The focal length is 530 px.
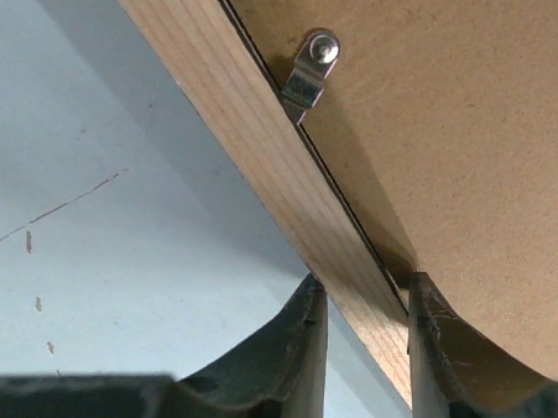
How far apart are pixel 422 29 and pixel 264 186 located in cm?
5.2

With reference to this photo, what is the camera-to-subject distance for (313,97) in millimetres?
125

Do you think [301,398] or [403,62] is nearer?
[301,398]

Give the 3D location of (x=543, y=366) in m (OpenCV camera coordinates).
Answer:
(0.102, 0.061, 0.190)

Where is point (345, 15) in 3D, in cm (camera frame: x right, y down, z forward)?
(1.5, -4.3, 11.8)

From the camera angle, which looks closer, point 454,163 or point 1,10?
point 1,10

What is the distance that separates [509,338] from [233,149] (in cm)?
12.3

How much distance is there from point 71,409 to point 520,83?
13.0 cm

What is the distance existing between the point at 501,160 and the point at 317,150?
0.053m

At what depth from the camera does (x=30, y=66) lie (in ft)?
0.390

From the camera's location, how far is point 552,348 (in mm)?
186

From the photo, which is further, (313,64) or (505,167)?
(505,167)

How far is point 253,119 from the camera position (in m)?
0.117

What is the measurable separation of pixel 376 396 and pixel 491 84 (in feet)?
0.377

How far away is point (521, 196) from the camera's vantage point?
0.149 meters

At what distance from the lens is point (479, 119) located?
13.4 cm

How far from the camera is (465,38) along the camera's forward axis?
12.3 cm

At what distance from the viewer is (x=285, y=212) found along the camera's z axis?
12.9 cm

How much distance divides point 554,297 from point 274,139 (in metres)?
0.120

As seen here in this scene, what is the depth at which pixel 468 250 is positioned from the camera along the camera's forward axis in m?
0.155

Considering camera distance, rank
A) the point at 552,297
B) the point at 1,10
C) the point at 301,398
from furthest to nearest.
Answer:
1. the point at 552,297
2. the point at 1,10
3. the point at 301,398

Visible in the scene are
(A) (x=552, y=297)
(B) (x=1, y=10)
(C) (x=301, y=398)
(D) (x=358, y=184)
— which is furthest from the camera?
(A) (x=552, y=297)

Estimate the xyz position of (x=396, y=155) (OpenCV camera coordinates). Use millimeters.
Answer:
(31, -14, 136)
